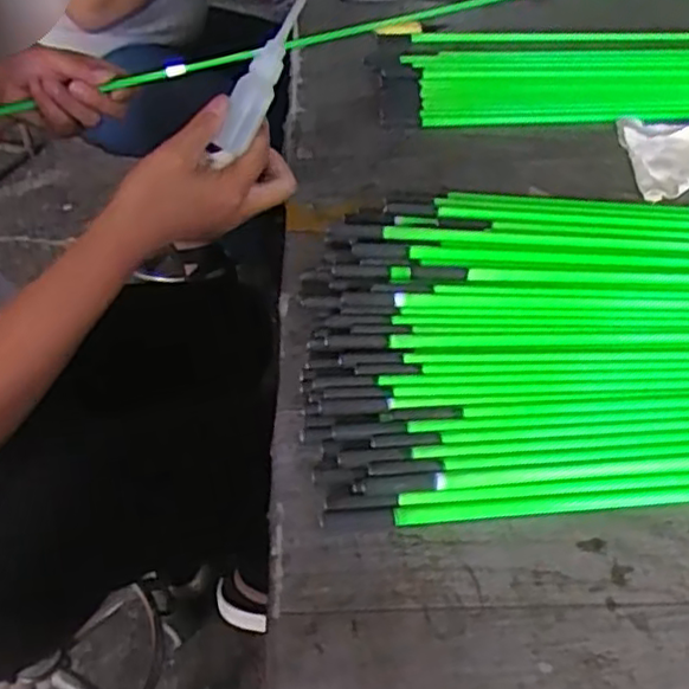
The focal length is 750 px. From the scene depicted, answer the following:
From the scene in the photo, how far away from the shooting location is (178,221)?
526mm

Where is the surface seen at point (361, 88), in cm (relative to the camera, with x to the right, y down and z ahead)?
(1.8, -26.2, 76.3)

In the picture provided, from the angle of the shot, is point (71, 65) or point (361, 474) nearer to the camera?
point (361, 474)

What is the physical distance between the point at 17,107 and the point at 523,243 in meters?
0.460

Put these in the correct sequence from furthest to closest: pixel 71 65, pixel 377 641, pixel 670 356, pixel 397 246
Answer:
1. pixel 71 65
2. pixel 397 246
3. pixel 670 356
4. pixel 377 641

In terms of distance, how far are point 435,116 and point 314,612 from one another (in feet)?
1.656

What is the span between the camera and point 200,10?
1.436 metres

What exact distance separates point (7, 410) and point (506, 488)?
0.324m

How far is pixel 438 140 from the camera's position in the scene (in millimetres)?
686

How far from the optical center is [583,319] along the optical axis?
46.6cm

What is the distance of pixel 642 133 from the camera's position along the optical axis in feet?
2.205

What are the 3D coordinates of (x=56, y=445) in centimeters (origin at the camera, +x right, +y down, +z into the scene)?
(-27.0, 9.5, 70.1)

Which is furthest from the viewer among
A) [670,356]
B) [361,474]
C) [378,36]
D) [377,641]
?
[378,36]

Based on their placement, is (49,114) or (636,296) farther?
(49,114)

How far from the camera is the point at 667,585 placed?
358 millimetres

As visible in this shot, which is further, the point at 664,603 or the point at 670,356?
the point at 670,356

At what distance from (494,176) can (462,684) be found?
17.00 inches

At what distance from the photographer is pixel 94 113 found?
0.667 m

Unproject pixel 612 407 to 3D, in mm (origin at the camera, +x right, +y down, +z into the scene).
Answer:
(152, 36, 421)

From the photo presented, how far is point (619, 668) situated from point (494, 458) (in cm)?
11.4

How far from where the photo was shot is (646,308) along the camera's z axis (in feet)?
1.558

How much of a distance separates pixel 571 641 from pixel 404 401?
150 millimetres

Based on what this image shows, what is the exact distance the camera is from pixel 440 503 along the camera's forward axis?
38.0 cm
